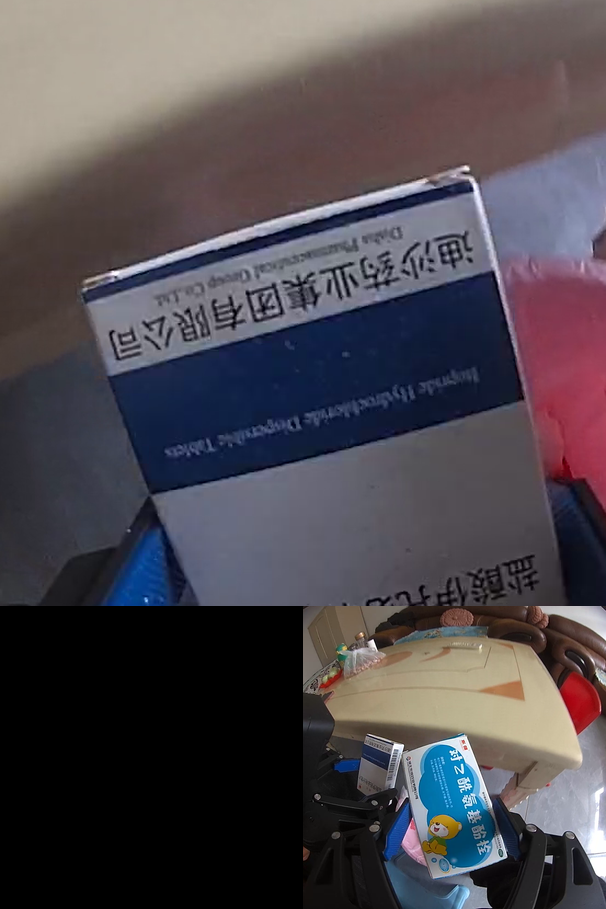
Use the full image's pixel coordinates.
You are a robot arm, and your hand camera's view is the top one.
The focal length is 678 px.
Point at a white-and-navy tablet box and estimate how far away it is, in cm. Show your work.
Position in the image: (334, 434)
Endpoints: (155, 511), (530, 409)
Span in the image = √((530 − 155)² + (511 − 409)²) = 389 px
Real span ≈ 6.0 cm
Distance = focal length × real span ÷ span in the image = 678 × 6.0 ÷ 389 = 10.5 cm
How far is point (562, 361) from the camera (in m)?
0.411
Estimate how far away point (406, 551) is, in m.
0.101
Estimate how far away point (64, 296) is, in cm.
18.7
